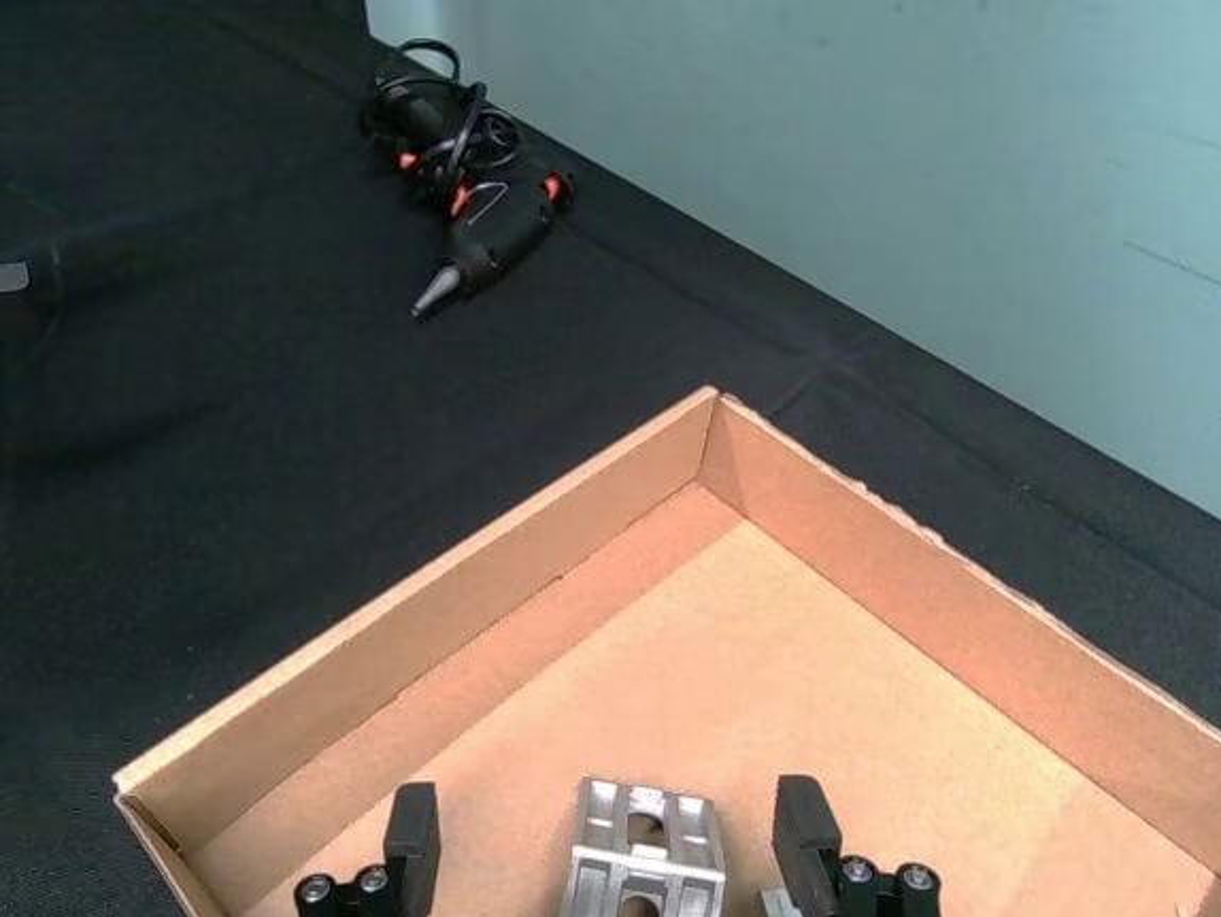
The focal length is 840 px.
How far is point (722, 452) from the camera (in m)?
0.279
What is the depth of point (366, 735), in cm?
22.8
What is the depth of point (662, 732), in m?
0.234
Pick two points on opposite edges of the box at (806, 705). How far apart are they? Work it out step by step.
Real size ≈ 23.3 cm
Opposite edges: (218, 705), (1179, 705)
Apparent size = 1179 - 218 = 961 px
